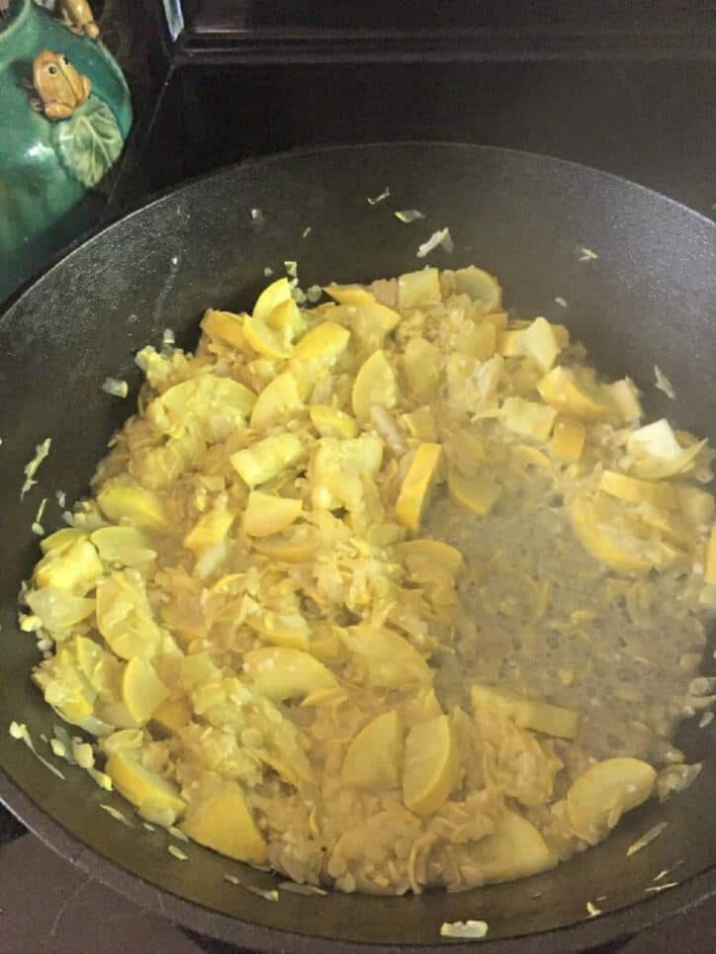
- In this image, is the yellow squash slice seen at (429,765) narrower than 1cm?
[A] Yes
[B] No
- [B]
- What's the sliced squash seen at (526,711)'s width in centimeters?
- 1.3cm.
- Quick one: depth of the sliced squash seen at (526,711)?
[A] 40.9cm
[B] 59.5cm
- [B]
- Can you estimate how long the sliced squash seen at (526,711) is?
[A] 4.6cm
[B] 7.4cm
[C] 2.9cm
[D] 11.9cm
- [A]
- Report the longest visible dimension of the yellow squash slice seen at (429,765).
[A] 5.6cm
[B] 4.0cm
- [B]
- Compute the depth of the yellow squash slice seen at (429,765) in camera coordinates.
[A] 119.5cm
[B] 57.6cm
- [B]
